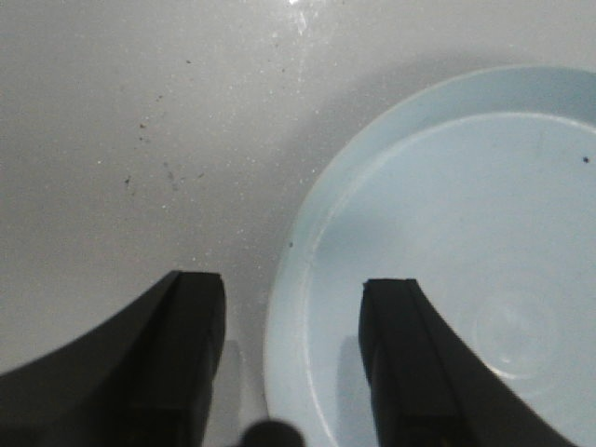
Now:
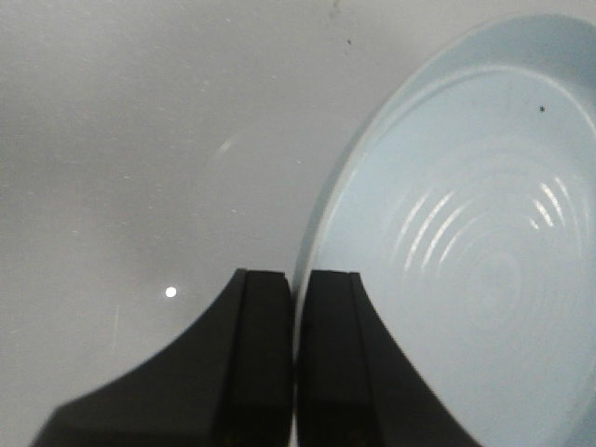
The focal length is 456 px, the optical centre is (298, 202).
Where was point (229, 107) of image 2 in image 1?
out of view
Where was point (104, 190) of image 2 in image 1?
out of view
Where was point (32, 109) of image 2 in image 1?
out of view
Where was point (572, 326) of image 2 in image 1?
out of view
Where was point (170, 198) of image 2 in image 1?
out of view
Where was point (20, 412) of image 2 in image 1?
out of view
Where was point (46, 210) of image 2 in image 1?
out of view
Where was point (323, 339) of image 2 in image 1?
on the gripper
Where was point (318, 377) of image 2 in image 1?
on the gripper
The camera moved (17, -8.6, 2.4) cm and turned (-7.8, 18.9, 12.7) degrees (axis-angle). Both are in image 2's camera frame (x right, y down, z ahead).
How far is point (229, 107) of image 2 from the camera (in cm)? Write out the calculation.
In image 1: out of view, so can't triangulate
Estimated depth ~ 20.5 cm
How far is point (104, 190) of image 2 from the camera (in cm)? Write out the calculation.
In image 1: out of view, so can't triangulate
Estimated depth ~ 18.8 cm
